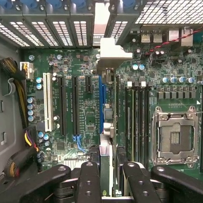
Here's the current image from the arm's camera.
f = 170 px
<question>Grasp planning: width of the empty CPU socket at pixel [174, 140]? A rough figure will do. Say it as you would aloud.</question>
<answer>Eight centimetres</answer>
